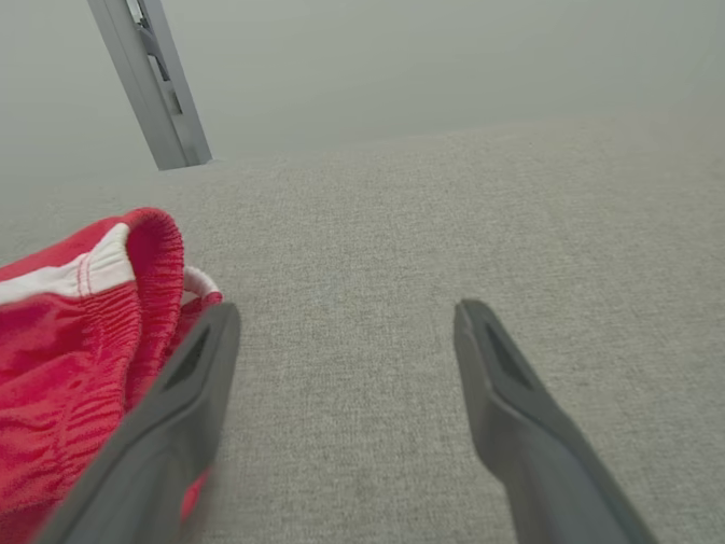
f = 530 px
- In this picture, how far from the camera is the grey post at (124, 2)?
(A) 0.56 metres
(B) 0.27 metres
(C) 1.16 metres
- A
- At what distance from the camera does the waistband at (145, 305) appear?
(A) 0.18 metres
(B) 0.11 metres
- A
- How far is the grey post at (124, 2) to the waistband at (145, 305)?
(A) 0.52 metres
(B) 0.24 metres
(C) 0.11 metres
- A
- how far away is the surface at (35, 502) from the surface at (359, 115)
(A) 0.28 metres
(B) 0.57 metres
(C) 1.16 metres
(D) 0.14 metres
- B
